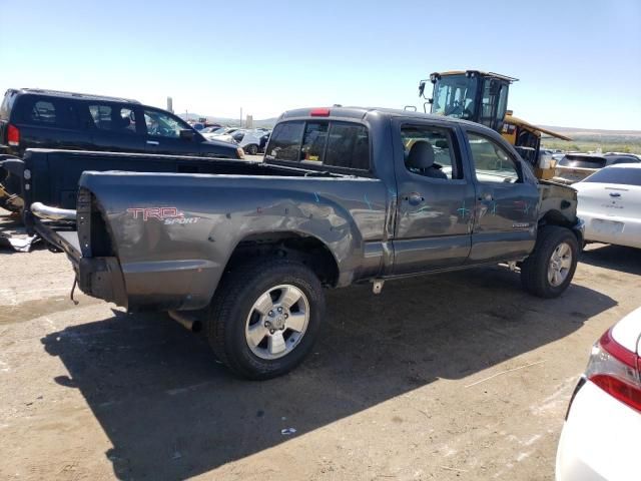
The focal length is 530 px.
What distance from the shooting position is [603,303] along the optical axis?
244 inches

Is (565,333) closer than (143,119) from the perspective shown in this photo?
Yes

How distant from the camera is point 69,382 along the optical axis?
3.52 metres

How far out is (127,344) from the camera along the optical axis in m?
4.15

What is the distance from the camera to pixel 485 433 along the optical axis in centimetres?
325

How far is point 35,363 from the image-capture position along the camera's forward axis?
372cm

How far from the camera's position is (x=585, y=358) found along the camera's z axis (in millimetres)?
4473

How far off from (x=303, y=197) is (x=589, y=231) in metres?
6.22

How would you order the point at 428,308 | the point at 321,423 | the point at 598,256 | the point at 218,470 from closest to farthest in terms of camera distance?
1. the point at 218,470
2. the point at 321,423
3. the point at 428,308
4. the point at 598,256

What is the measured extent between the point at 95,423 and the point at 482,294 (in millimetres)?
4439

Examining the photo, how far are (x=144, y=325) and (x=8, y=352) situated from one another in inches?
40.6

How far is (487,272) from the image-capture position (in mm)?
7148

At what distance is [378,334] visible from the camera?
470cm

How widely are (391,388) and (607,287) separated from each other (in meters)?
4.64

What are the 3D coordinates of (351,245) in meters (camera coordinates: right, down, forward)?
(0.23, 0.03, 3.97)

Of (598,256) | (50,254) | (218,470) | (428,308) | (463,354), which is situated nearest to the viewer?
(218,470)

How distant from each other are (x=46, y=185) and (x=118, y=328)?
51.4 inches

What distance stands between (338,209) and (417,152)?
1.02 metres

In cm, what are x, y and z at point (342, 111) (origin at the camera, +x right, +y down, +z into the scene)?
(19, -113, 463)

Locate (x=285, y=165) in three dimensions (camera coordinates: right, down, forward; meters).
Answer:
(-0.34, -0.74, 5.21)

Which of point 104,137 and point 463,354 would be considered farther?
point 104,137

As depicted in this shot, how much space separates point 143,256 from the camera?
120 inches

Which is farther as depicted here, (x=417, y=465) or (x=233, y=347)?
(x=233, y=347)
